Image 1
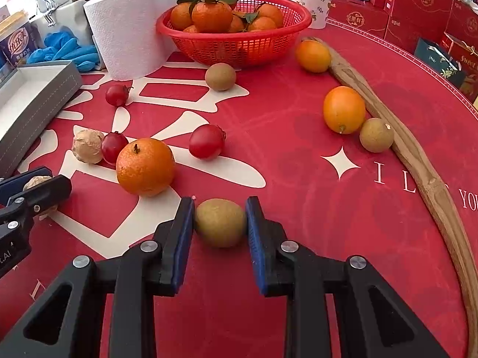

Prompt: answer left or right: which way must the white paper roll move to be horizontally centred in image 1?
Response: right

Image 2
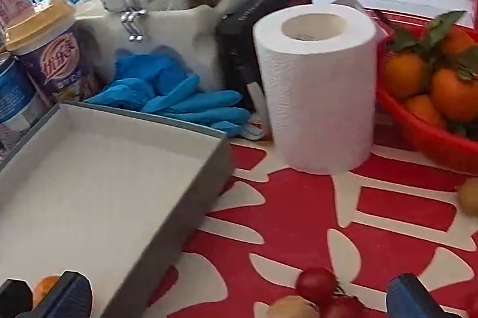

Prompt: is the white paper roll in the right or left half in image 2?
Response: right

